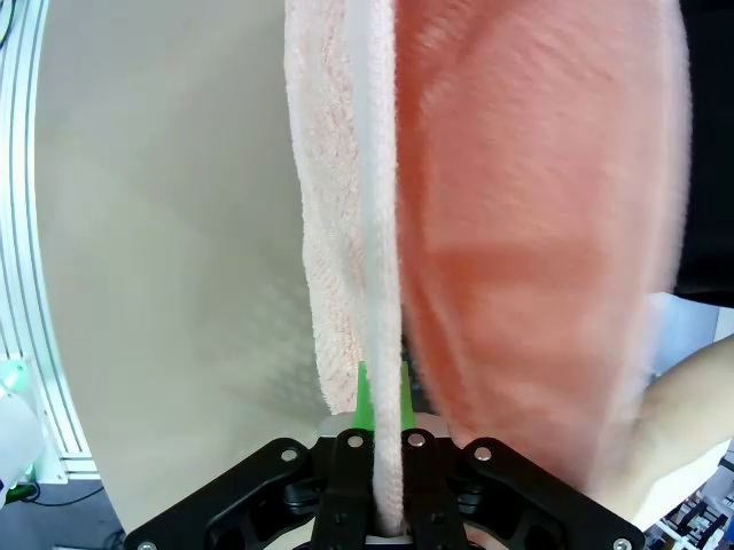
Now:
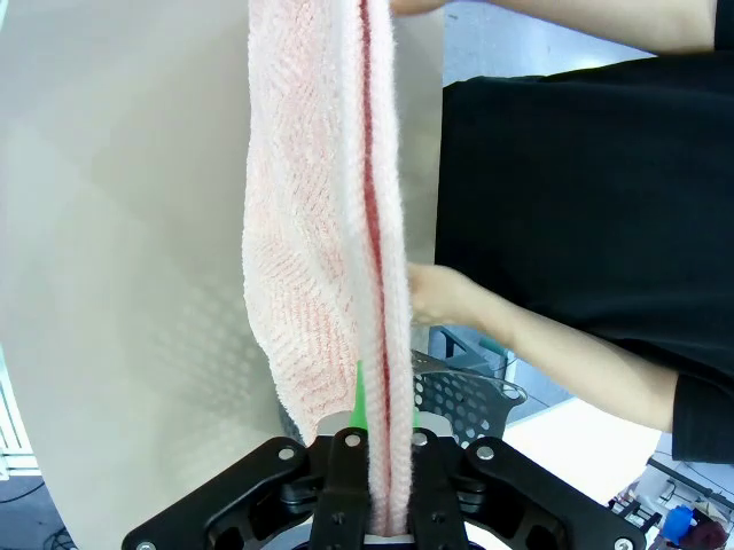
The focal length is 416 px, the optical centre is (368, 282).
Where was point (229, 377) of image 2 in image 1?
[302, 378]
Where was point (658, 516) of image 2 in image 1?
[724, 518]
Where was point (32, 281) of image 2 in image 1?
[89, 280]
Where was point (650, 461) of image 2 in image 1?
[722, 461]
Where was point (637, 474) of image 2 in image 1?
[709, 475]
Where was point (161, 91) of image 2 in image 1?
[219, 78]
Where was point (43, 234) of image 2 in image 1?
[99, 231]
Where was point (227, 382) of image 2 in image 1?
[300, 383]
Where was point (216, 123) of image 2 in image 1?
[281, 109]
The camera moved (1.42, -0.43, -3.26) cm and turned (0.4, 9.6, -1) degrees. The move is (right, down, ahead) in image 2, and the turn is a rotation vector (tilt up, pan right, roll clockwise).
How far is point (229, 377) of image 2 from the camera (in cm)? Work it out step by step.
Same point in image 1: (302, 378)
Lens distortion: too large to triangulate
Estimated depth: about 50.2 cm
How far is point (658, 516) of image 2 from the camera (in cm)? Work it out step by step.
Same point in image 1: (724, 518)
Lens distortion: too large to triangulate
Estimated depth: about 268.3 cm
